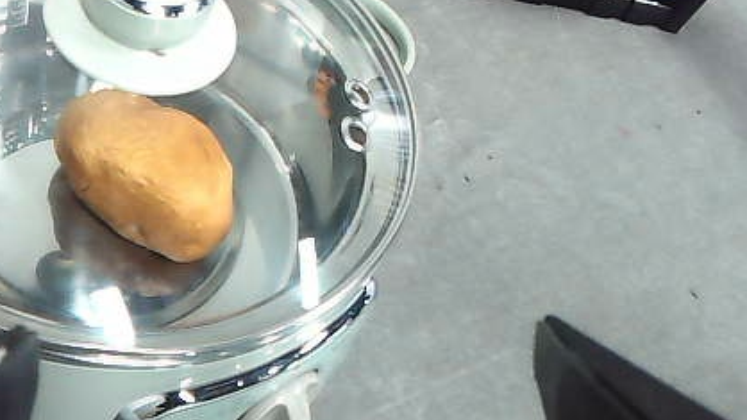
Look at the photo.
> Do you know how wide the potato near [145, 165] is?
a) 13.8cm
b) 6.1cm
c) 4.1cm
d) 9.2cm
b
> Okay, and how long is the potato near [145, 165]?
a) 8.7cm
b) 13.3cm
a
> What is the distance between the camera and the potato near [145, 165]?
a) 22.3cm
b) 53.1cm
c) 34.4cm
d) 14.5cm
c
